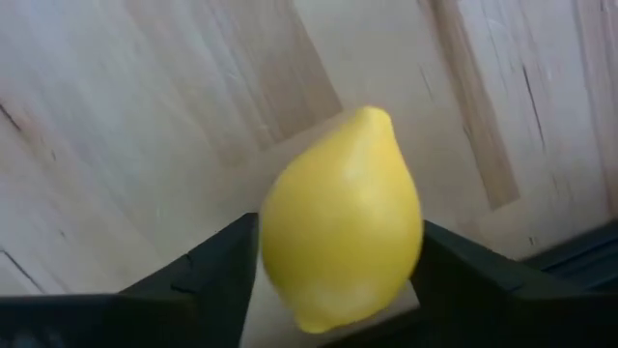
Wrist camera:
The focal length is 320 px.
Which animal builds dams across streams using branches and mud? The beaver
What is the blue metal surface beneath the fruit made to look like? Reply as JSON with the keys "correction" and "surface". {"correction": "The surface is not blue metal", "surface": "light brown wood with visible grain"}
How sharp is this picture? Rather blurry and soft
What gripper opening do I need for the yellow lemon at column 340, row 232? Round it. About 5 centimetres, judging by the image.
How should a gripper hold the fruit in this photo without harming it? Close the jaws gently around its widest part, firmly enough to stop it slipping but not enough to crush it.
